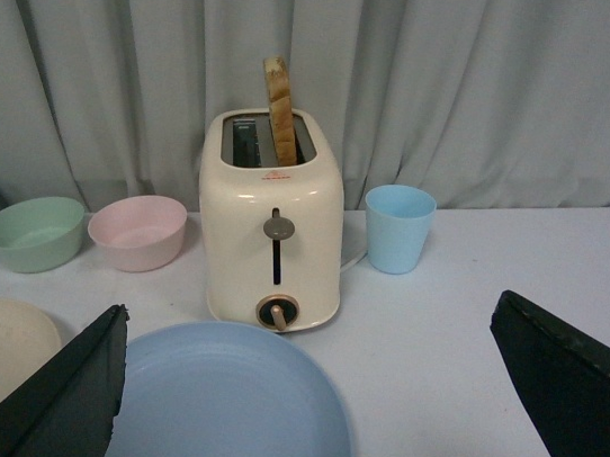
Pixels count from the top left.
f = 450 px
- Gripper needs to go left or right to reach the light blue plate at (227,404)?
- Left
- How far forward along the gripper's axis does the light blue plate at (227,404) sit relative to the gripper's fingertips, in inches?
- ~6.3 in
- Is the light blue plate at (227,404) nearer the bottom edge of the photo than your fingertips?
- Yes
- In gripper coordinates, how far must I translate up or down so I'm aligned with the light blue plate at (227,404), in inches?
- 10.0 in down
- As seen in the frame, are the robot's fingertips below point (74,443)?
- No
